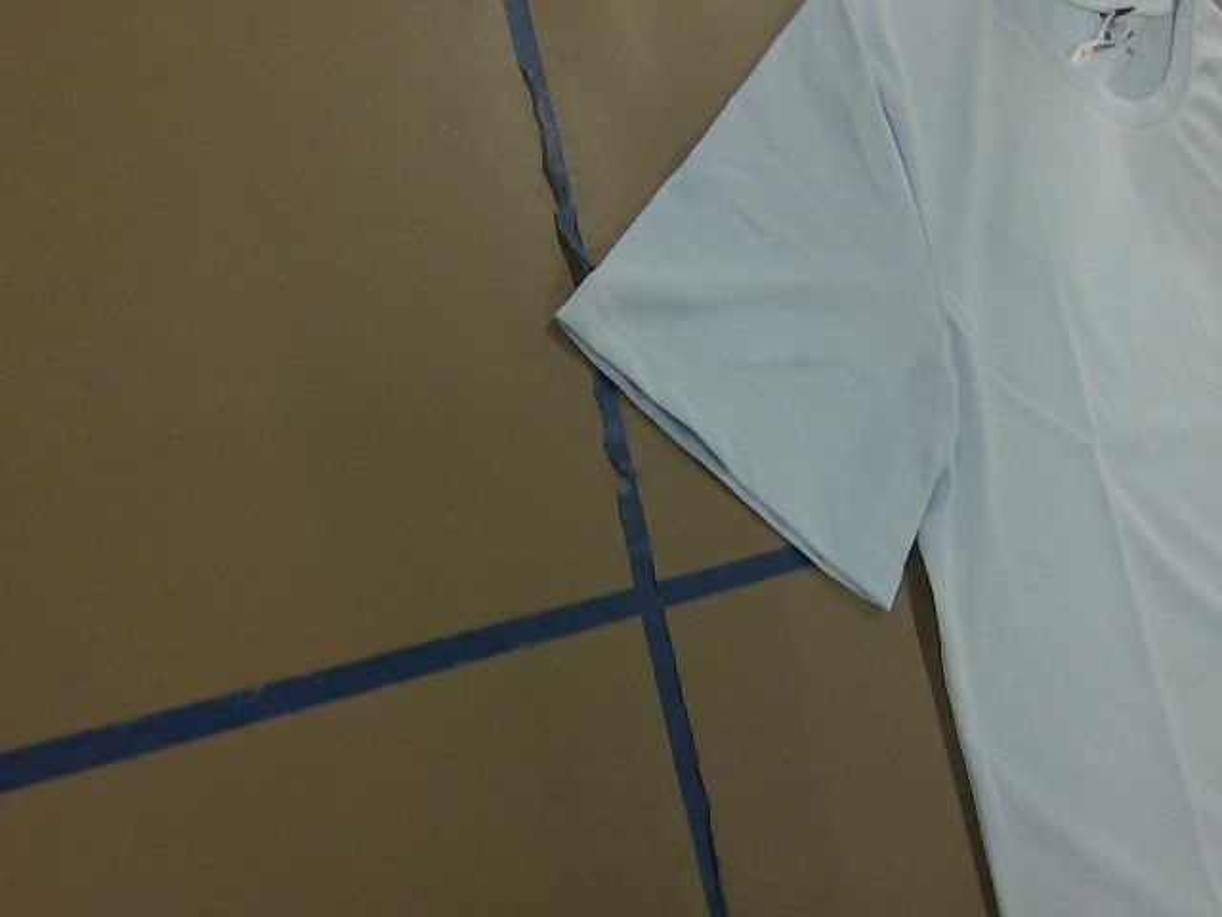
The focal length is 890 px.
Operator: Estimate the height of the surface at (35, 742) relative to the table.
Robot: 0.0 centimetres
